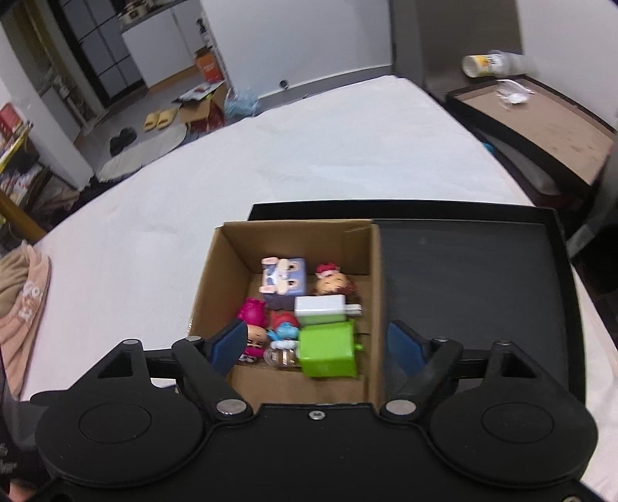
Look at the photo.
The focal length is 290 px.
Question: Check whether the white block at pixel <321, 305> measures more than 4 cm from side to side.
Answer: No

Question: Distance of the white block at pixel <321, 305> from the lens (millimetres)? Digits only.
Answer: 268

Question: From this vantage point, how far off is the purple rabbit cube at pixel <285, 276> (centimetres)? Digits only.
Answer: 28.8

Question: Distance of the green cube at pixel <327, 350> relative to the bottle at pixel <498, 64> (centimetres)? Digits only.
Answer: 79.3

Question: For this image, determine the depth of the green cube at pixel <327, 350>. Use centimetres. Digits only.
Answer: 24.2

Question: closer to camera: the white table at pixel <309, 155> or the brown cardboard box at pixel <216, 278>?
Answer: brown cardboard box

